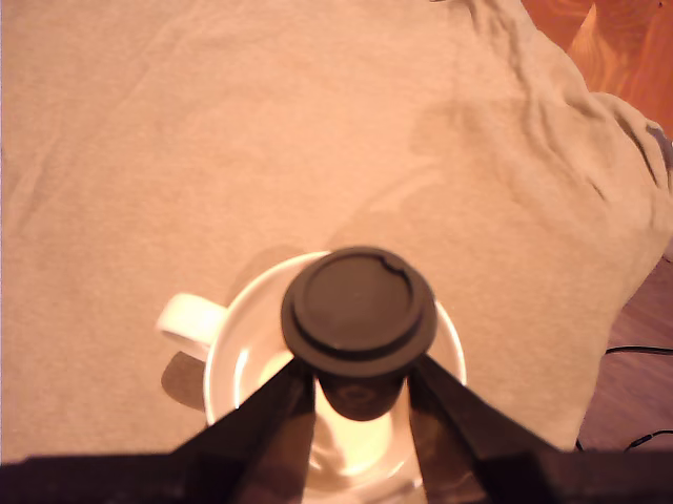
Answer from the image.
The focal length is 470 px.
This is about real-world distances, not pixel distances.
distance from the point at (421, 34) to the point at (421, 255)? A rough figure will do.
6 inches

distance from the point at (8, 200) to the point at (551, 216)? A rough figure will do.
11 inches

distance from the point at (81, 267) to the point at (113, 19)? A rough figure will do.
7 inches

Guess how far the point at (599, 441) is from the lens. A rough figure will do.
41 inches

